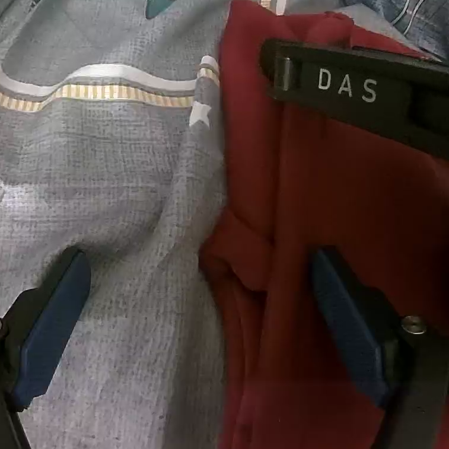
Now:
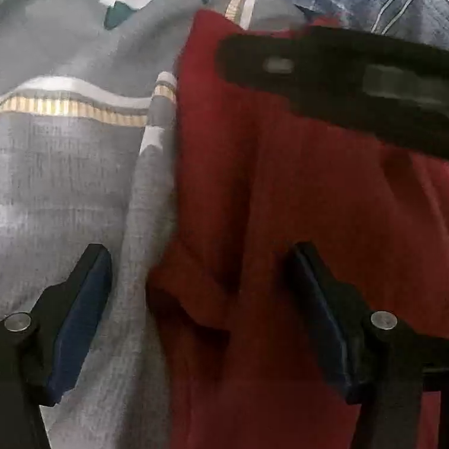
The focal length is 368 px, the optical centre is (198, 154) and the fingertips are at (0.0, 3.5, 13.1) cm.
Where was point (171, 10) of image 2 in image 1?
out of view
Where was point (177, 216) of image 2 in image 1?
[226, 189]
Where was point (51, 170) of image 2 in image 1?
[105, 151]
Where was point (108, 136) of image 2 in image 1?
[158, 117]
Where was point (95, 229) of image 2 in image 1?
[148, 204]
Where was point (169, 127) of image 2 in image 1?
[215, 106]
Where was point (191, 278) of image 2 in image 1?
[242, 244]
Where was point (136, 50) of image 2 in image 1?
[179, 37]
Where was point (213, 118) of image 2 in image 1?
[255, 97]
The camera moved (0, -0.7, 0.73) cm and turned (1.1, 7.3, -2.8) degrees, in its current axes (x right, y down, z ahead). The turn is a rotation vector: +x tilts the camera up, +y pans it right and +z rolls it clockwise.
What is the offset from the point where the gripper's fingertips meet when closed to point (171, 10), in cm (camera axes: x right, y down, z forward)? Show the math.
Match in image 1: out of view, so can't triangulate
Depth ~ 19.0 cm
Right of the camera ~ -1.5 cm
Down from the camera ~ -7.9 cm
Offset = (right, down, depth) - fingertips = (-1.5, -7.9, 19.0) - (0.0, 3.5, 13.1) = (-1.5, -11.4, 5.9) cm
Would the fingertips close on that exact spot? no
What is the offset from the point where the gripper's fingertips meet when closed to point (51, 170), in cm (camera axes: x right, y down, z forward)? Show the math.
Match in image 1: (105, 151)
Lens distortion: small
Corrected for the turn = (105, 151) rotated by (-1.1, -7.3, 2.8) degrees = (53, 152)
Disparity in y = 152 - 170 = -18 px
Pixels from centre = 152 - 154 = -2 px
Depth = (focal length * move down - pixels from centre * move ahead) / disparity = (368 * (-0.7) - (-2) * 0.73) / (-18) = (-257.6 - (-1.46)) / (-18) = -256.14 / (-18) = 14.2 cm
Right of the camera ~ -6.1 cm
Down from the camera ~ 0.7 cm
Offset = (right, down, depth) - fingertips = (-6.1, 0.7, 14.2) - (0.0, 3.5, 13.1) = (-6.1, -2.8, 1.1) cm
Would the fingertips close on that exact spot? no
